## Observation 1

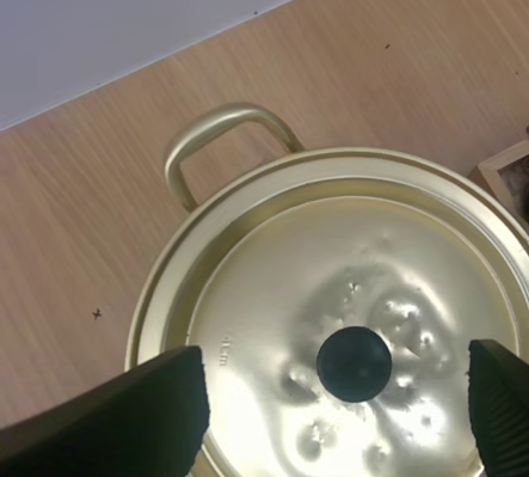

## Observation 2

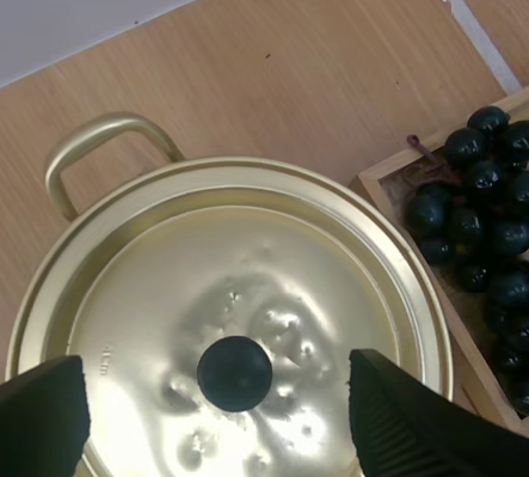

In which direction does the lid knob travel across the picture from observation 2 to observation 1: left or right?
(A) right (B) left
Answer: (A) right
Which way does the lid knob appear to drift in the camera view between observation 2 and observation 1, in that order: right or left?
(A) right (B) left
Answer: (A) right
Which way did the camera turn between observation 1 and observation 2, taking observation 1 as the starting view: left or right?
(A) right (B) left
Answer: (A) right
